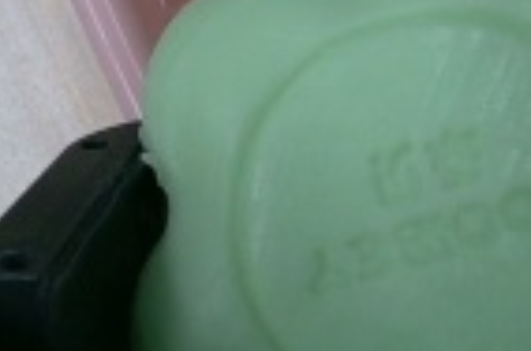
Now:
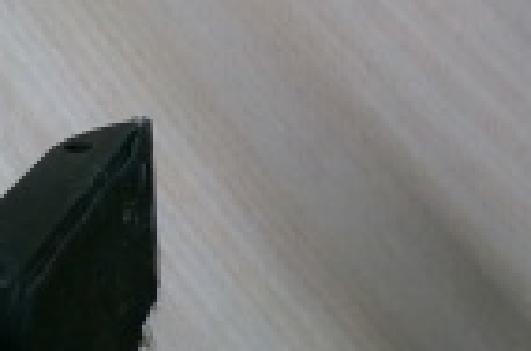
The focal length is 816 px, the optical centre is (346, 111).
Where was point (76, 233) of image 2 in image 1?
on the gripper
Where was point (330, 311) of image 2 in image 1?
out of view
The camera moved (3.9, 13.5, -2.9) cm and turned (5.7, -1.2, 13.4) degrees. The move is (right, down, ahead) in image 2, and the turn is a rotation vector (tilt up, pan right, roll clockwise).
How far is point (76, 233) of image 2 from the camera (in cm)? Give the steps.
Same point in image 1: it moves with the camera, so can't triangulate
Estimated depth ≈ 7.4 cm
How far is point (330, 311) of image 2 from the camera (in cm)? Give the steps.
Same point in image 1: out of view, so can't triangulate
Estimated depth ≈ 15.2 cm
